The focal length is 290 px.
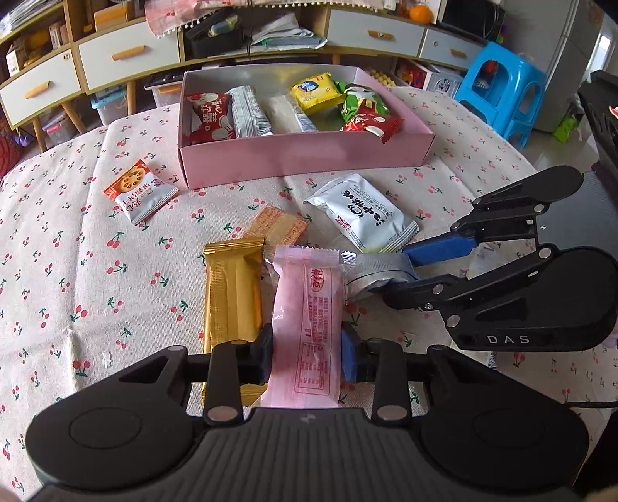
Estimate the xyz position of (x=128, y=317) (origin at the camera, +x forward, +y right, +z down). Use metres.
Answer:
(0.165, -0.120, 0.037)

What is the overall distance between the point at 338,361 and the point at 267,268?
0.077 m

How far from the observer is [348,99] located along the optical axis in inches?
11.28

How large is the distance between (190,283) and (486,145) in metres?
0.436

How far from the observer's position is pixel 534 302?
90 millimetres

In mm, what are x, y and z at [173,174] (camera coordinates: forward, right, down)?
(243, -126, -83)

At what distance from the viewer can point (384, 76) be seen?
1185mm

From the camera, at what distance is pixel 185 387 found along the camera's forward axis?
81 millimetres

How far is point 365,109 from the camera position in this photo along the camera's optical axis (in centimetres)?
27.5

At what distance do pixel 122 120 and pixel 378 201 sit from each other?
34.6cm

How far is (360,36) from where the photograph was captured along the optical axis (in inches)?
34.58

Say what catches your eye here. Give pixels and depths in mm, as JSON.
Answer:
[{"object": "pink packet", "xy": [306, 316], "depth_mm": 140}, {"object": "pink box", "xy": [305, 158], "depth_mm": 242}]

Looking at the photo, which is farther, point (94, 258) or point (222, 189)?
point (222, 189)

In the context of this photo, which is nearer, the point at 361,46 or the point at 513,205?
the point at 513,205

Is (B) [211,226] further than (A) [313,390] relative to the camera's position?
Yes

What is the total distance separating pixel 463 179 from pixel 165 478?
36.0cm

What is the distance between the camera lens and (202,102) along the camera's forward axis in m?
0.267

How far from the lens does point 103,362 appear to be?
14.7 cm
